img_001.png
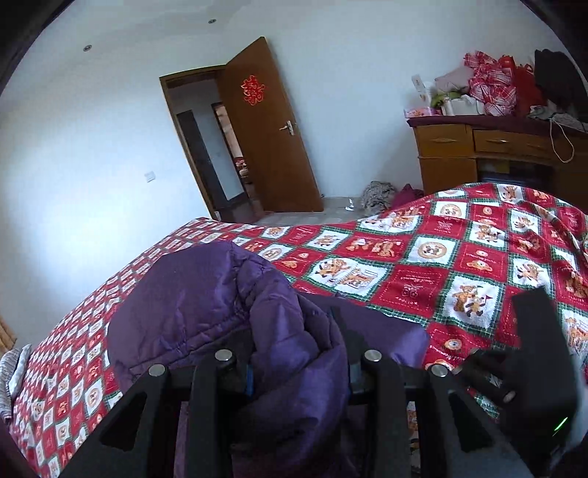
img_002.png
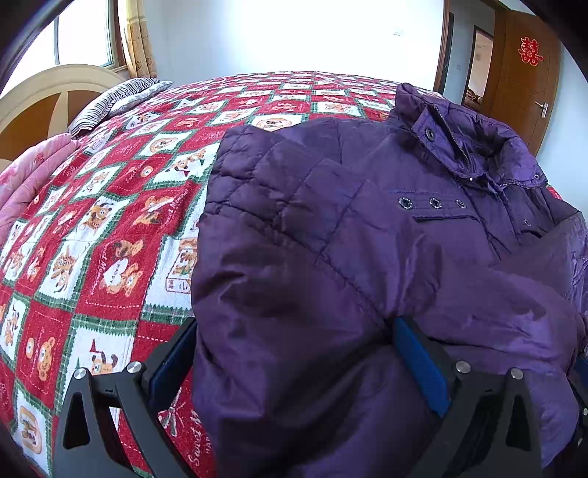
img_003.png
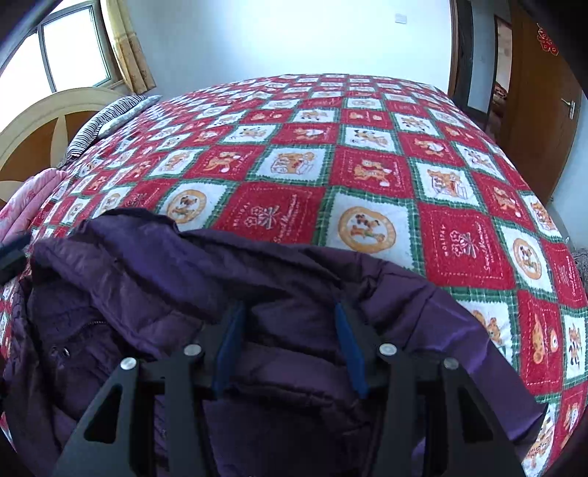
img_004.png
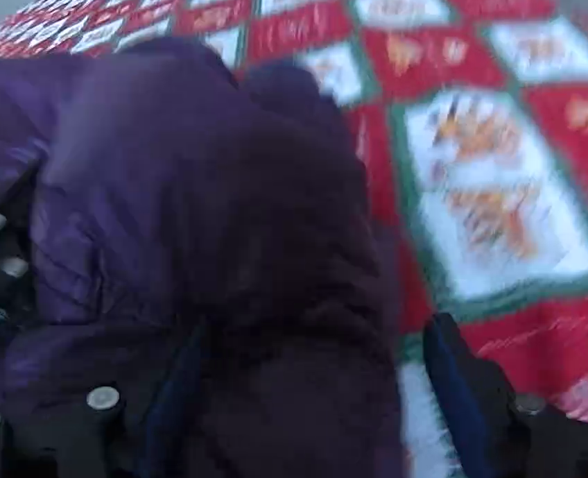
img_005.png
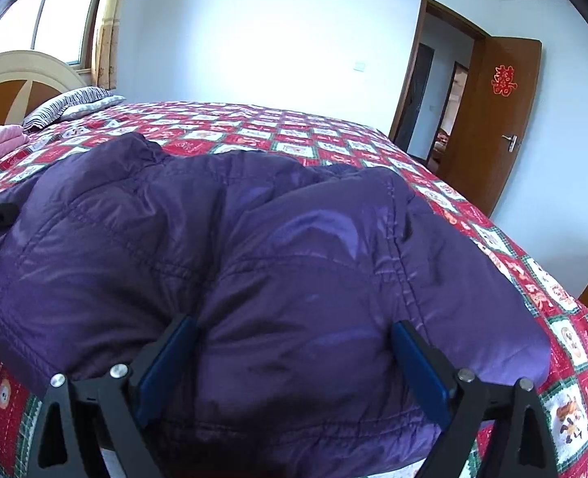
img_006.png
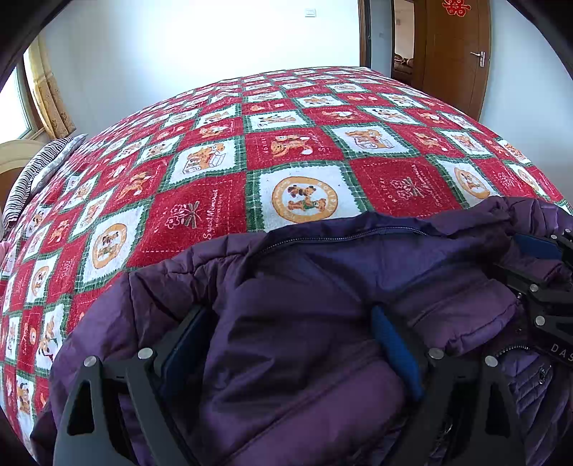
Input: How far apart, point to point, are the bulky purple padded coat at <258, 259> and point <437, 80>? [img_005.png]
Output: That's roughly 419 cm.
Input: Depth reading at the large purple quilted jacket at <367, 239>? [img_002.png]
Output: 10 cm, roughly.
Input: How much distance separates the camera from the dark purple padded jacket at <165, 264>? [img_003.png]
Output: About 13 cm.
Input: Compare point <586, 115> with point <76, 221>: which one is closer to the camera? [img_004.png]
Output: Point <76, 221>, it seems.
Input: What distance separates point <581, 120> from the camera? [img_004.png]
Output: 20 cm, roughly.
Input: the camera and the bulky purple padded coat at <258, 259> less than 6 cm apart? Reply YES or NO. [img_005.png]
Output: NO
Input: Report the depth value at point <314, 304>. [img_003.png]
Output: The depth is 12 cm.
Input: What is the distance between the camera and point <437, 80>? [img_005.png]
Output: Roughly 275 cm.
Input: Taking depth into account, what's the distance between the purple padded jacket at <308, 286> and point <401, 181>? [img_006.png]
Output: Just about 14 cm.
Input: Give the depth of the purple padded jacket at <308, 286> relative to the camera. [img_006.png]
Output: The purple padded jacket at <308, 286> sits about 9 cm away.
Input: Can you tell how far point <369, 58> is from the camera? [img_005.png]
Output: About 165 cm.
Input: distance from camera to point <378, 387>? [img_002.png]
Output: It's about 7 cm away.
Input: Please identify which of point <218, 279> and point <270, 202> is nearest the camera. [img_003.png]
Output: Point <218, 279>, I think.
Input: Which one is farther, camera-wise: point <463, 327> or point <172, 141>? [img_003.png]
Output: That's point <172, 141>.
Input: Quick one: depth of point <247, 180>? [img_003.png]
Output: Roughly 23 cm from the viewpoint.
